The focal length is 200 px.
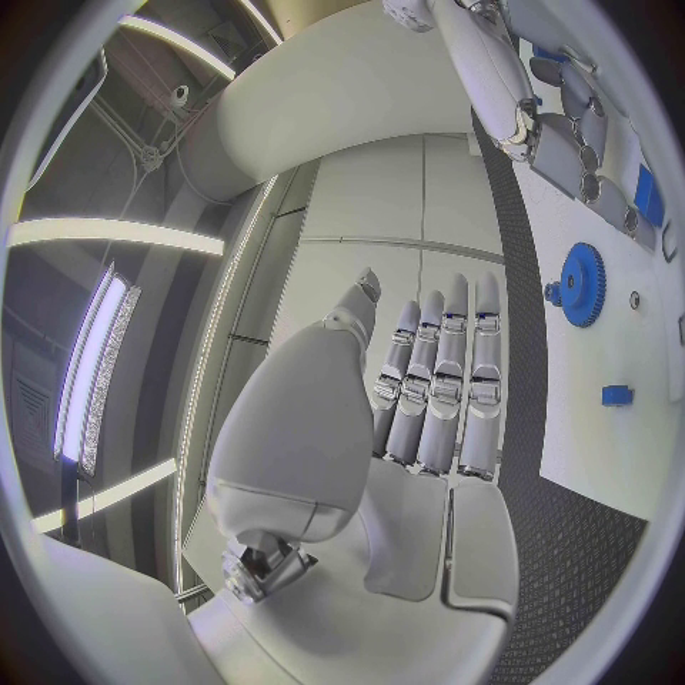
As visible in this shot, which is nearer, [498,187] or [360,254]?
[498,187]

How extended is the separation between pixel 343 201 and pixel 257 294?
2.577 ft

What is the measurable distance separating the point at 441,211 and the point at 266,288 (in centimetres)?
113.5

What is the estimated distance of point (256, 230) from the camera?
130.4cm

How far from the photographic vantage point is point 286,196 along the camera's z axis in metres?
1.37

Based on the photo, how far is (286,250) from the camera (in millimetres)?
1325

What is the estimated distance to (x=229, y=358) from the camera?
4.276ft

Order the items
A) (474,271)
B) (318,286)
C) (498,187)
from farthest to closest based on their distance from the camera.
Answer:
1. (318,286)
2. (474,271)
3. (498,187)

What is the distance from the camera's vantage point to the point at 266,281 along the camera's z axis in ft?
4.14

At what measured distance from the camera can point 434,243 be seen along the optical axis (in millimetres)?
742

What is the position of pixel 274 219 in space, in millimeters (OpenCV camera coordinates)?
(-563, -810, 1369)

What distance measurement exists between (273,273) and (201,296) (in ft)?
1.64

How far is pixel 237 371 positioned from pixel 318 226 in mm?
931

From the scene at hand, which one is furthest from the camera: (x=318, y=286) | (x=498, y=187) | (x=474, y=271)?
(x=318, y=286)

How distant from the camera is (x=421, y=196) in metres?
0.80

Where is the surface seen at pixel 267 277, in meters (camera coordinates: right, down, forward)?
(-0.543, -0.379, 1.263)

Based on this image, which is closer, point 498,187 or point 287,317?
point 498,187

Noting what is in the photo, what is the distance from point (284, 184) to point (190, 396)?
4.961 feet

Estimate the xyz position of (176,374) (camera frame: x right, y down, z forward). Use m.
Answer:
(-1.049, 0.148, 0.928)

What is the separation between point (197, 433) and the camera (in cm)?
104.9

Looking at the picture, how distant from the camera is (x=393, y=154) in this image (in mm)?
907

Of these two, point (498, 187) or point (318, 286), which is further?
point (318, 286)

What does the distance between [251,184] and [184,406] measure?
117.3 cm
